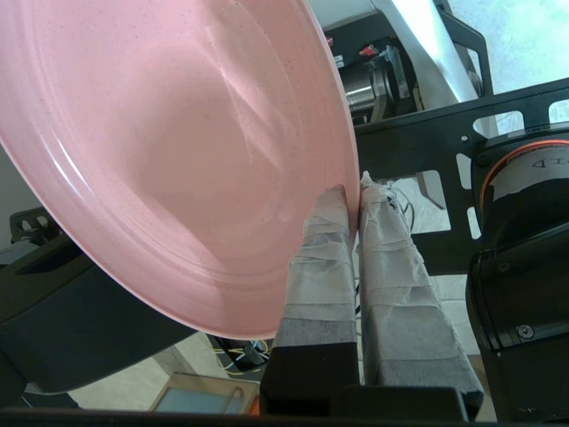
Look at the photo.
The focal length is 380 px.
true distance the plate at pixel column 166, row 149 to the spot at pixel column 137, row 69: 0.042 meters
front-most of the spot at pixel column 149, row 45, the plate at pixel column 166, row 149: The spot at pixel column 149, row 45
the spot at pixel column 500, row 20 depth (from camera): 0.802 meters
the spot at pixel column 132, row 143 depth: 0.220 meters
